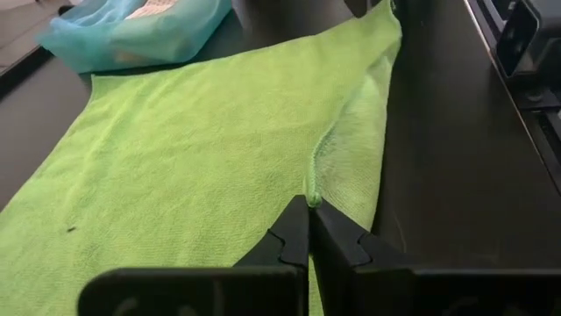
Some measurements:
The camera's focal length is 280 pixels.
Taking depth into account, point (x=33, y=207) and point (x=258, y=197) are 22.8 cm apart.
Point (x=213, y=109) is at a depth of 28.9 cm.
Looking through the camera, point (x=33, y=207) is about 26.6 cm away.
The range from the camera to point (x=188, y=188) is 22.8 cm.
